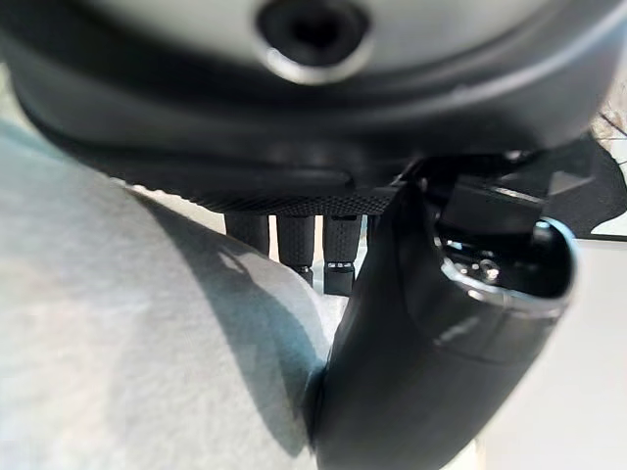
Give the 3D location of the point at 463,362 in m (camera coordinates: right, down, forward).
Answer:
(0.027, 0.023, 0.059)

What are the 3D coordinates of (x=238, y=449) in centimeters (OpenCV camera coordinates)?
(-1.9, 4.4, 6.4)

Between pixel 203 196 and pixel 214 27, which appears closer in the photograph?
pixel 214 27

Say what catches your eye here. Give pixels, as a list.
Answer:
- grey cushion [126, 352]

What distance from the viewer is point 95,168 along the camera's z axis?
2.38 inches

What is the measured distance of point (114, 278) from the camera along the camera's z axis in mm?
53

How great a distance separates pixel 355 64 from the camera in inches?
1.76

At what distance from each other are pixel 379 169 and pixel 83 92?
5.3cm

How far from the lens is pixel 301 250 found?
0.131 m

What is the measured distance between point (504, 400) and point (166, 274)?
0.261 feet

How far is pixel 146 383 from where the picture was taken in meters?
0.052

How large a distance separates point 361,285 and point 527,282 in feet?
0.116

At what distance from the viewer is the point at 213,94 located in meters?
0.047

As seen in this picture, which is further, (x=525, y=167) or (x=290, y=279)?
(x=290, y=279)

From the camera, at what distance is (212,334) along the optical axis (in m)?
0.066

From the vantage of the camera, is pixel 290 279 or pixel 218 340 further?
pixel 290 279

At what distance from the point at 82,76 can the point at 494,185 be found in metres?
0.074

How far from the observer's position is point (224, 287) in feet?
0.242
